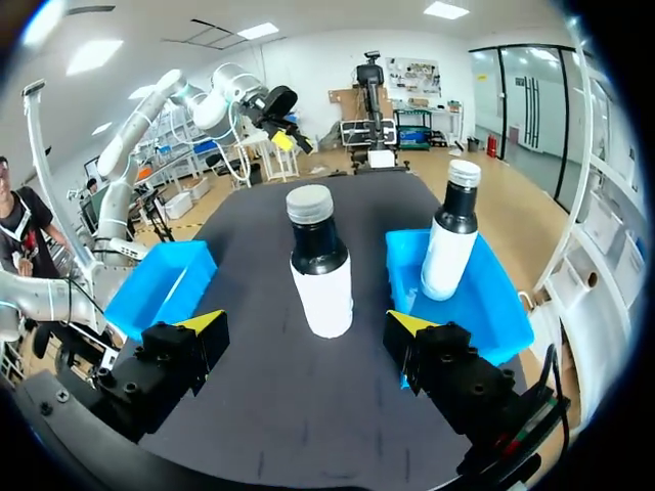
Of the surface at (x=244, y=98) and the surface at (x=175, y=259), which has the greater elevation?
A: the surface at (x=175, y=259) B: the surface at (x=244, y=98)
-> B: the surface at (x=244, y=98)
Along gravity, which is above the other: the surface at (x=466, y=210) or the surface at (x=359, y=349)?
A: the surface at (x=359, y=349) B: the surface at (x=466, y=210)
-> B: the surface at (x=466, y=210)
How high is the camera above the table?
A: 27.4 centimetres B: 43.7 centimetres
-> A: 27.4 centimetres
